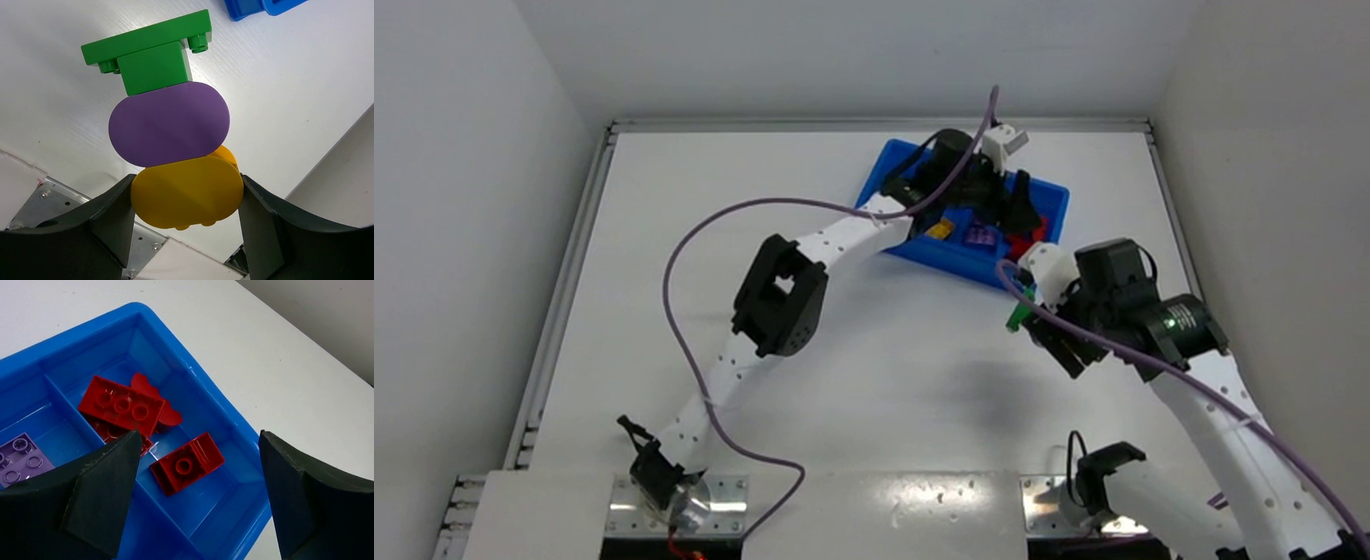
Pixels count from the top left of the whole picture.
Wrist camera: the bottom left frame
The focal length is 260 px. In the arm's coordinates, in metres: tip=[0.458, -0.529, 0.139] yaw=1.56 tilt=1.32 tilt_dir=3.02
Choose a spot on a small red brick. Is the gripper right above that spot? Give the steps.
Small red brick: pixel (188, 463)
Where the gripper would land: (164, 463)
Gap right in the image ≈ 0.019 m
Gap up in the image ≈ -0.001 m
Image right, in the arm's axes = (cos(yaw), sin(yaw)) = (cos(1.56), sin(1.56)) = (0.011, 1.000)
Image up, in the arm's axes = (-sin(yaw), cos(yaw)) = (-1.000, 0.011)
Move = gap right · image right + gap up · image up = 0.019 · (0.011, 1.000) + (-0.001) · (-1.000, 0.011) = (0.001, 0.019) m
Target = tip + move = (0.458, -0.529) + (0.001, 0.019) = (0.459, -0.510) m
Distance to move = √(0.001² + 0.019²) = 0.019 m
Lined up (within 0.02 m)? 0.019 < 0.02, so yes
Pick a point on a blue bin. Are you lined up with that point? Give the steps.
Blue bin: pixel (224, 408)
Where the gripper would land: (164, 463)
Gap right in the image ≈ 0.036 m
Gap up in the image ≈ 0.038 m
Image right, in the arm's axes = (cos(yaw), sin(yaw)) = (cos(1.56), sin(1.56)) = (0.011, 1.000)
Image up, in the arm's axes = (-sin(yaw), cos(yaw)) = (-1.000, 0.011)
Move = gap right · image right + gap up · image up = 0.036 · (0.011, 1.000) + 0.038 · (-1.000, 0.011) = (-0.038, 0.036) m
Target = tip + move = (0.458, -0.529) + (-0.038, 0.036) = (0.420, -0.493) m
Distance to move = √((-0.038)² + 0.036²) = 0.052 m
Lined up (within 0.02 m)? 0.052 ≥ 0.02, so no
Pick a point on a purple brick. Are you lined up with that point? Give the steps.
Purple brick: pixel (19, 456)
Where the gripper would land: (164, 463)
Gap right in the image ≈ -0.107 m
Gap up in the image ≈ -0.002 m
Image right, in the arm's axes = (cos(yaw), sin(yaw)) = (cos(1.56), sin(1.56)) = (0.011, 1.000)
Image up, in the arm's axes = (-sin(yaw), cos(yaw)) = (-1.000, 0.011)
Move = gap right · image right + gap up · image up = -0.107 · (0.011, 1.000) + (-0.002) · (-1.000, 0.011) = (0.001, -0.107) m
Target = tip + move = (0.458, -0.529) + (0.001, -0.107) = (0.459, -0.636) m
Distance to move = √(0.001² + (-0.107)²) = 0.107 m
Lined up (within 0.02 m)? 0.107 ≥ 0.02, so no
